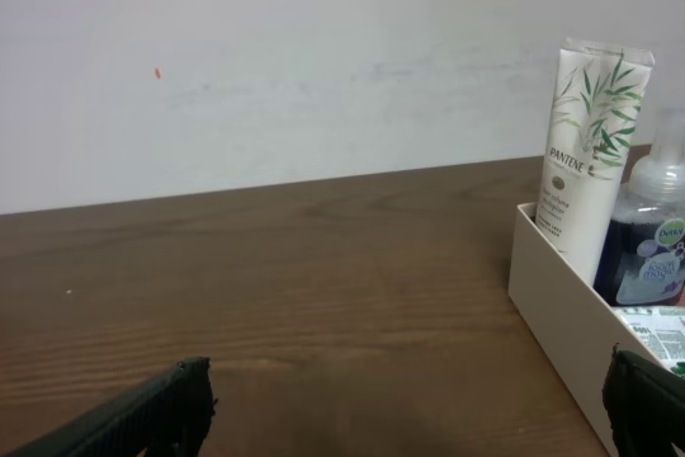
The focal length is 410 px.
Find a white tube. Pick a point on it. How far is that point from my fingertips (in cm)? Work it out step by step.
Where the fingertips would meet: at (395, 375), depth ≈ 9.5 cm
White tube: at (604, 70), depth ≈ 23.4 cm
Forward = object depth - fingertip depth = 23.4 - 9.5 = 13.9 cm
Right of the fingertips ≈ 11.8 cm
Down from the fingertips ≈ -12.5 cm
Total distance = √(forward² + right² + down²) = √(13.9² + 11.8² + (-12.5)²) = 22.1 cm
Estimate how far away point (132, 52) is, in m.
0.496
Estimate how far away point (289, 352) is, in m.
0.329
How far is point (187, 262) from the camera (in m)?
0.447
